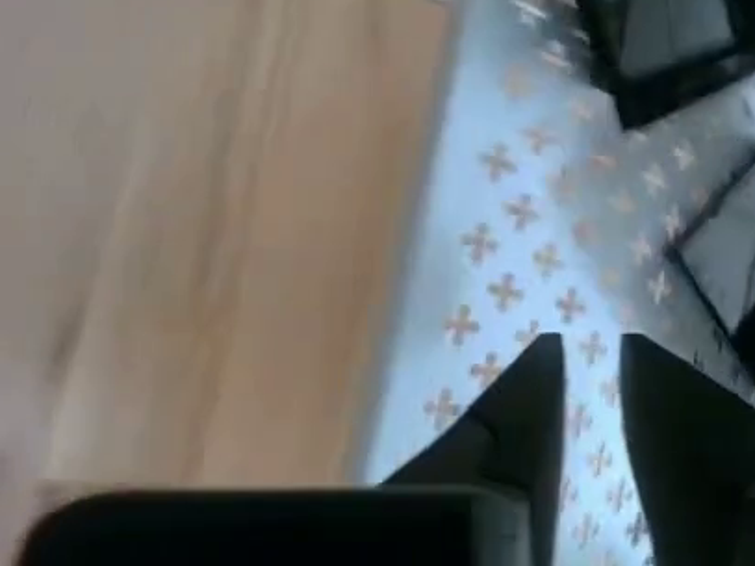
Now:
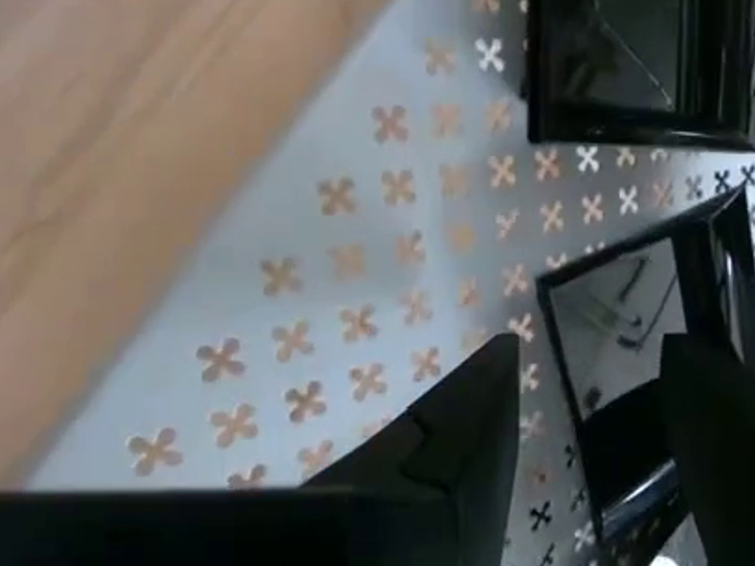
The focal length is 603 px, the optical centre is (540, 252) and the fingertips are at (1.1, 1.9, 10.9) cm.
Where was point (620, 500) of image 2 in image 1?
out of view
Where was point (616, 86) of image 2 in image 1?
[677, 40]
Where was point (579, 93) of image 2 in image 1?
[648, 64]
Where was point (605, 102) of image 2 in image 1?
[673, 61]
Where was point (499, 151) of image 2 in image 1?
[593, 142]
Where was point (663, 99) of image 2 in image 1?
[721, 30]
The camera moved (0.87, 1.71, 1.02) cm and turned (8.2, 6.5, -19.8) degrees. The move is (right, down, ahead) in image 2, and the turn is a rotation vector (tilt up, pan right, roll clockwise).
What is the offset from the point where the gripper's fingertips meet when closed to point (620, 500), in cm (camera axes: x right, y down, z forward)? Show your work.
Same point in image 1: out of view, so can't triangulate
Depth ≈ 14.5 cm
Right of the camera = (x - centre x) × depth / focal length = (620 - 540) × 14.5 / 603 = 1.9 cm
Down from the camera = (y - centre y) × depth / focal length = (500 - 252) × 14.5 / 603 = 6.0 cm
Offset = (right, down, depth) - fingertips = (1.9, 6.0, 14.5) - (1.1, 1.9, 10.9) = (0.8, 4.1, 3.6) cm
Between the fingers? no
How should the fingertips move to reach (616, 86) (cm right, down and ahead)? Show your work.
Same point in image 1: (677, 40)
Lens distortion: small
With the camera's turn undone = (677, 40) rotated by (-8.2, -6.5, 19.8) degrees = (650, 179)
Shift in y = 179 - 86 = 93 px
Pixels from centre = 179 - 252 = -73 px
Depth = (focal length × move down - pixels from centre × move ahead) / shift = (603 × 1.71 - (-73) × 1.02) / 93 = (1031.13 - (-74.46)) / 93 = 1105.59 / 93 = 11.9 cm
Right of the camera = (x - centre x) × depth / focal length = (616 - 540) × 11.9 / 603 = 1.5 cm
Down from the camera = (y - centre y) × depth / focal length = (86 - 252) × 11.9 / 603 = -3.3 cm
Offset = (right, down, depth) - fingertips = (1.5, -3.3, 11.9) - (1.1, 1.9, 10.9) = (0.4, -5.2, 1.0) cm
Between the fingers? no
